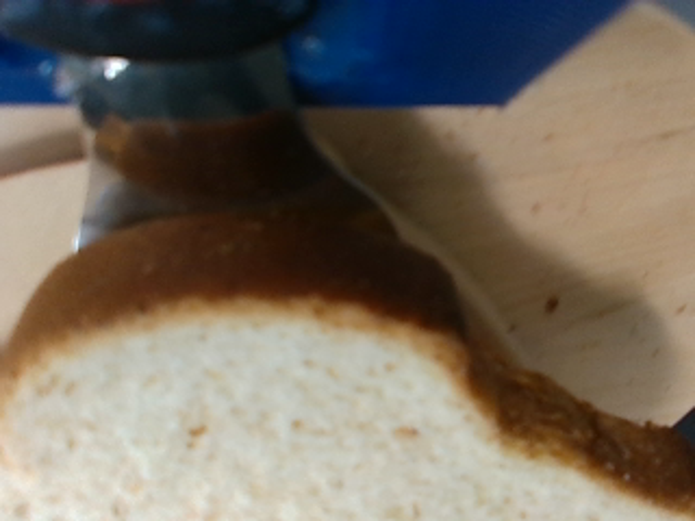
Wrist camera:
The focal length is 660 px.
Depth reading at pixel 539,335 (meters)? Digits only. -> 0.119
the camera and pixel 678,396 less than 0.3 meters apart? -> Yes.
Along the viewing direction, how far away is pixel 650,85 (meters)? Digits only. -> 0.101
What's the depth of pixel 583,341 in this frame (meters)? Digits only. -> 0.121
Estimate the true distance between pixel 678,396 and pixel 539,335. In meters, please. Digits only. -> 0.034
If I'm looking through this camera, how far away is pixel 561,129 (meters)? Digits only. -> 0.102
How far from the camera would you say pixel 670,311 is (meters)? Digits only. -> 0.120
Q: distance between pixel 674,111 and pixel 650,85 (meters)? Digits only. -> 0.006
